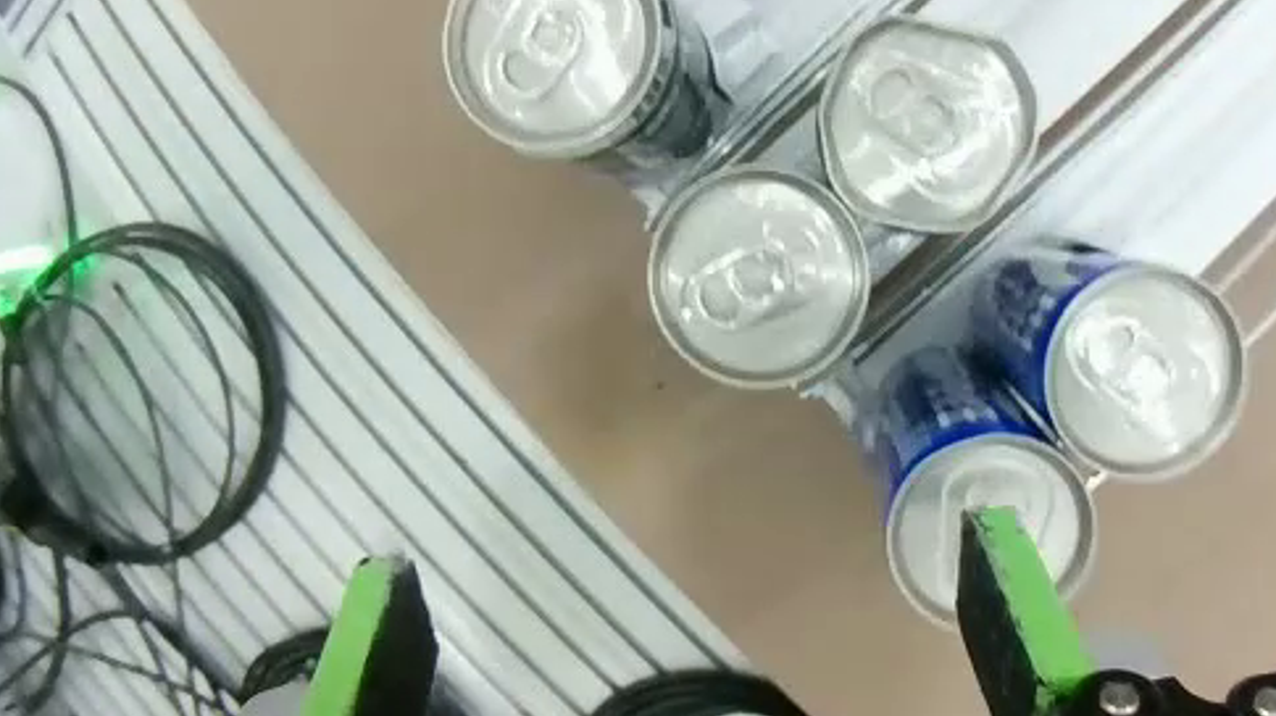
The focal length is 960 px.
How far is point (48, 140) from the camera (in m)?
0.519
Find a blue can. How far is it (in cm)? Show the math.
Pixel: (1122, 351)
Edge pixels: (1076, 451), (1132, 262)
Size in the image = √((1132 - 1076)² + (451 - 262)²) = 197 px
Real size ≈ 4.6 cm
Depth = focal length · real size / size in the image = 960 · 4.6 / 197 = 22.4 cm
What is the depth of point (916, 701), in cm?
37.2
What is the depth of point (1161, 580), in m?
0.361
